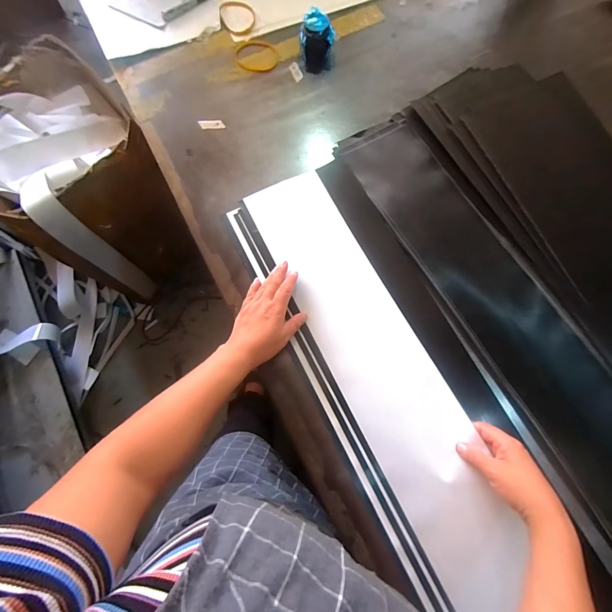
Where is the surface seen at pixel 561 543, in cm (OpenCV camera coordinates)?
(25.8, 24.1, 32.0)

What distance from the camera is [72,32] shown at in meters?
1.68

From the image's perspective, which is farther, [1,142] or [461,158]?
[1,142]

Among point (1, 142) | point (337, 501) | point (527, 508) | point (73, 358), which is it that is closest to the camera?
point (527, 508)

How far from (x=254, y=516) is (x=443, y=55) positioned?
828mm

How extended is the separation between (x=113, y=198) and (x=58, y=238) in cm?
23.6

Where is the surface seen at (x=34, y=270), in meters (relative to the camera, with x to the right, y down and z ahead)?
(-1.168, -0.154, 1.361)

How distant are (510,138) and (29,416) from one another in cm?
174.2

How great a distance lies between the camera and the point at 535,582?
31.7 centimetres

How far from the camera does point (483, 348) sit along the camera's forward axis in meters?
0.49

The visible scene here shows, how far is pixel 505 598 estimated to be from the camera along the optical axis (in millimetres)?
389

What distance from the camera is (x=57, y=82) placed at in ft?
3.48

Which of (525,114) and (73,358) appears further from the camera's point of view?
(73,358)

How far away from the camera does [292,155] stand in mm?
579

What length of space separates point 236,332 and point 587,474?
1.810ft

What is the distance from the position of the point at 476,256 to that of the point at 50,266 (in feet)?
5.50

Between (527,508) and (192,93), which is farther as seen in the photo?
(192,93)

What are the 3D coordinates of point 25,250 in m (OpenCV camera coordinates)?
(-0.961, -0.191, 1.083)

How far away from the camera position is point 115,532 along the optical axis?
0.30 m

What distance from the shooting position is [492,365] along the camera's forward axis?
0.49 metres

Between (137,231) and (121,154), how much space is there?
233 mm

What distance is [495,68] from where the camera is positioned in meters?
0.62

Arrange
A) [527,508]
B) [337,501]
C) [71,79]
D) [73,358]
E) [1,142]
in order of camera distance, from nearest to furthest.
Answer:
[527,508] < [337,501] < [1,142] < [71,79] < [73,358]
